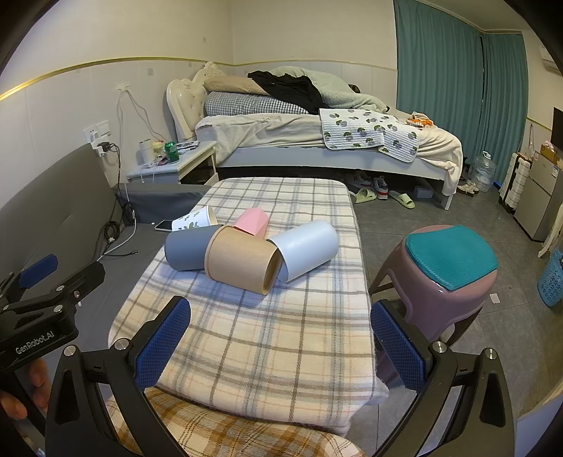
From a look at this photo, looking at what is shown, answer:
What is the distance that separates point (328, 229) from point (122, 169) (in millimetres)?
1197

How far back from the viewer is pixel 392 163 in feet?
4.133

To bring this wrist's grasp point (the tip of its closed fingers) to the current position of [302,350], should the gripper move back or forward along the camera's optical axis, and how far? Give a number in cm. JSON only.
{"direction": "forward", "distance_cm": 11.1}

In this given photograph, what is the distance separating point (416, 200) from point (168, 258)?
1762mm

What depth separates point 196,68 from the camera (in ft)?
4.584

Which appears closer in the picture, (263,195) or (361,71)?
(263,195)

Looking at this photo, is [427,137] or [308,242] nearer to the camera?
[308,242]

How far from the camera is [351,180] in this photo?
1.640m

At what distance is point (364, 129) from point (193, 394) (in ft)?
4.716

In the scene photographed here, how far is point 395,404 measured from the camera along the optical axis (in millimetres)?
503

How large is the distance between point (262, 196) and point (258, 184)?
84 mm

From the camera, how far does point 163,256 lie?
38.5cm

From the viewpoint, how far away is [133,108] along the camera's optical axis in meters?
0.887

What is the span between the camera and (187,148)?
112.9cm

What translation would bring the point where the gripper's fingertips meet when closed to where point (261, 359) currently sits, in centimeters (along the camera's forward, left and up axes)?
(10.4, 2.4, -11.2)

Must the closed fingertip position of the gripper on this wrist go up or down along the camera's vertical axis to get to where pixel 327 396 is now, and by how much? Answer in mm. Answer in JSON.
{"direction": "down", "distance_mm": 141}

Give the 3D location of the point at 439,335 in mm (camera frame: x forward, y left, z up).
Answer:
(377, -379, -237)

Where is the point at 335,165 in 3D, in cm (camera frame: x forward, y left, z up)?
(134.3, -36.1, 46.8)

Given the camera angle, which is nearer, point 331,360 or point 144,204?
point 331,360

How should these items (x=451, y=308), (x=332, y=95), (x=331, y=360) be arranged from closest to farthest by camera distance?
(x=331, y=360), (x=451, y=308), (x=332, y=95)

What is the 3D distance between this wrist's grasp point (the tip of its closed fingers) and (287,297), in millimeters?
185

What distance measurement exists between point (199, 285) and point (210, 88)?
5.745ft

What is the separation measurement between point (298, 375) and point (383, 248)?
104.1 centimetres

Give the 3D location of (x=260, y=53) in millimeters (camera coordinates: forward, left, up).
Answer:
(1999, 260, 2302)

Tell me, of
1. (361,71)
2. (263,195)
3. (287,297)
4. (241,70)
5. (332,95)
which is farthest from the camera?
(241,70)

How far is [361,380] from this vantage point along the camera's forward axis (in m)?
0.199

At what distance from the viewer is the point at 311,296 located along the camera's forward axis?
0.305 metres
